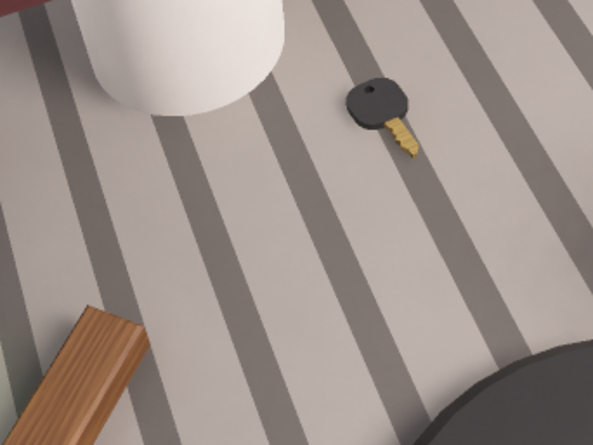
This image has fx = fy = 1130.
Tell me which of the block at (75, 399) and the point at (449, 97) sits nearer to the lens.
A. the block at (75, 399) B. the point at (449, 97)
A

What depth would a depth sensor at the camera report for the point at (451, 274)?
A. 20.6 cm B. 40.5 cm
B

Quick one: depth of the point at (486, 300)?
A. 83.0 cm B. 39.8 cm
B

